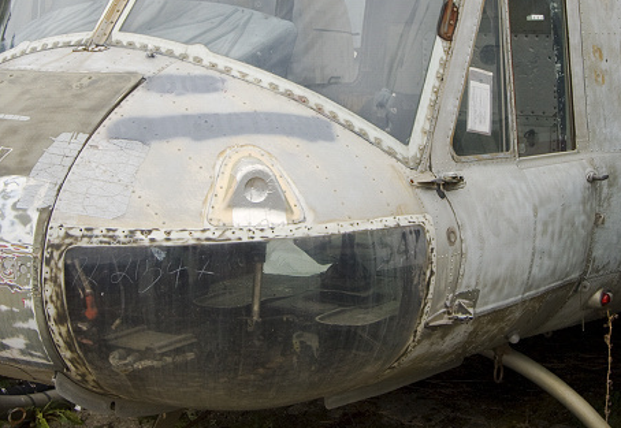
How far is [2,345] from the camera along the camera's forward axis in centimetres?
303

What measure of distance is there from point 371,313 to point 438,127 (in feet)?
2.27

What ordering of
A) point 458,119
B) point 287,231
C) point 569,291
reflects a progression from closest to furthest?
point 287,231 → point 458,119 → point 569,291

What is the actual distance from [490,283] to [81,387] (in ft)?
4.48

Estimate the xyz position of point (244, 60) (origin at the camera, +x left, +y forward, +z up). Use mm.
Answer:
(216, 3423, 499)

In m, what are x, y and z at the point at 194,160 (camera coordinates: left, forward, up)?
(0.33, 3.04, 0.15)

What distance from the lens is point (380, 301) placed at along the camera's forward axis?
123 inches

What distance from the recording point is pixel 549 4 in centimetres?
397

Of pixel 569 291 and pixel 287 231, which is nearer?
pixel 287 231

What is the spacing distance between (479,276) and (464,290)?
0.09 m

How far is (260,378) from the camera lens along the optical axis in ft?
9.96

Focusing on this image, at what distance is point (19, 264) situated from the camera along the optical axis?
292 centimetres

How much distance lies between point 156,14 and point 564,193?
1616 millimetres

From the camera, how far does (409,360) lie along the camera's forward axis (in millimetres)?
3419

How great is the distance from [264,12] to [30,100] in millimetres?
819

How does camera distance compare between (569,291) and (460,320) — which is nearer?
(460,320)

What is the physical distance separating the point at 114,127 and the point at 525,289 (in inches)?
62.8

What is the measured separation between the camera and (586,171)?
13.3ft

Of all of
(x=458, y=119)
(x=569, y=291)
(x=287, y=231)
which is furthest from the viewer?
(x=569, y=291)

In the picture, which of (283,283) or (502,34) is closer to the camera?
(283,283)

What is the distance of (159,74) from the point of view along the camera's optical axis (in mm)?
3341

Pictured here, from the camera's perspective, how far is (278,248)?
2.94 m

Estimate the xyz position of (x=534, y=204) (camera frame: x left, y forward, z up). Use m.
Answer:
(-0.79, 3.75, 0.04)
